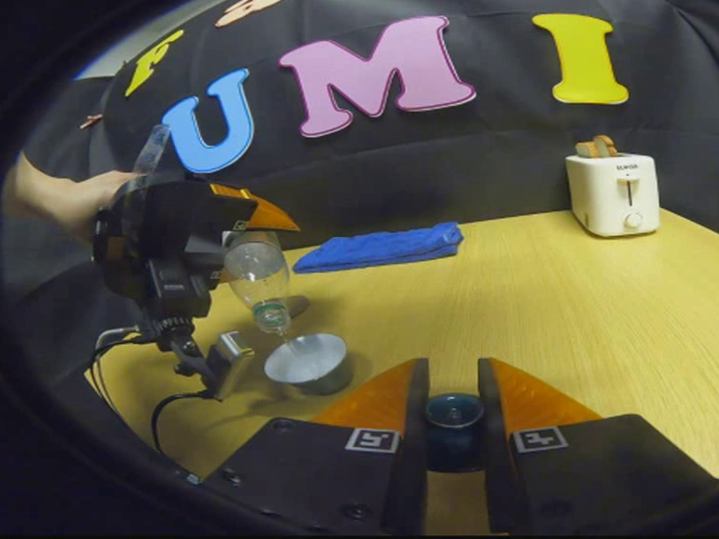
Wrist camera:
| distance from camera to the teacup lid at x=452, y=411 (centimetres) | 10 |
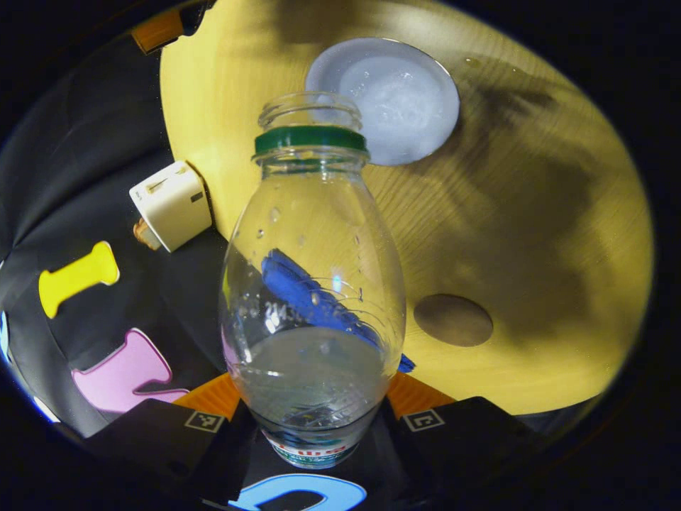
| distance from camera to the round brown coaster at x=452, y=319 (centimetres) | 20 |
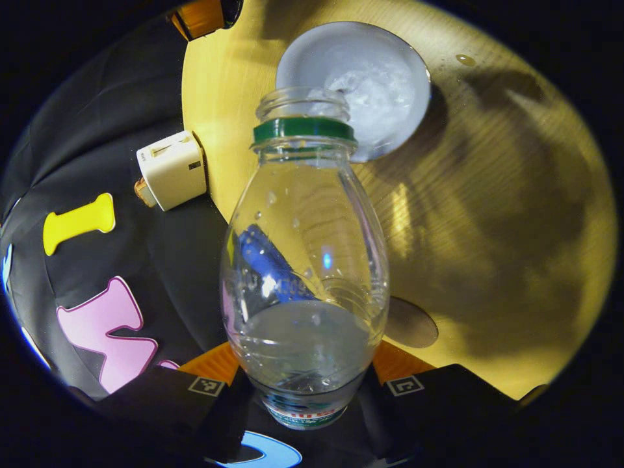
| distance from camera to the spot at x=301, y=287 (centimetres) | 7 |
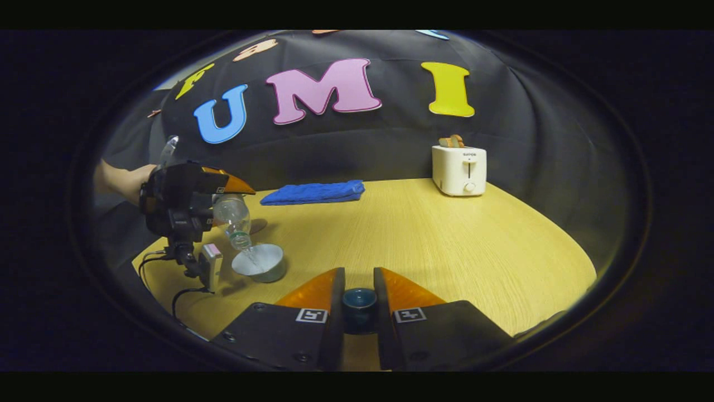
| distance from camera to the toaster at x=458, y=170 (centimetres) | 44 |
